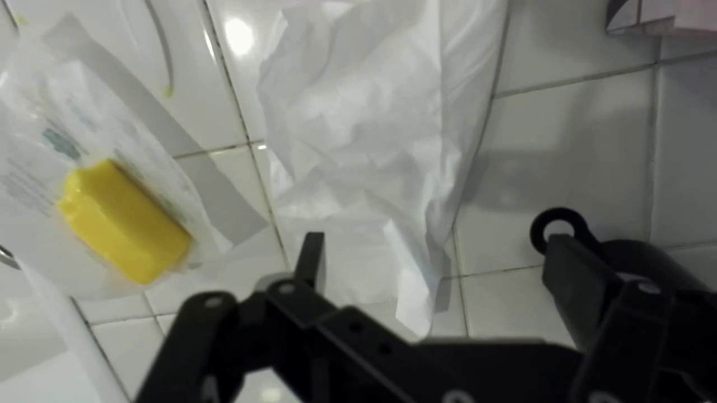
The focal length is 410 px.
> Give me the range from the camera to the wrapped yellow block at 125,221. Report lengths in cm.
approximately 24.1cm
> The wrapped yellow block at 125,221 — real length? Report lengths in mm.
approximately 77mm
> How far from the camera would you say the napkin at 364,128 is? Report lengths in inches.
approximately 8.9in
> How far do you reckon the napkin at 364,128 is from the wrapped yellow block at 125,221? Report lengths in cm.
approximately 15.0cm
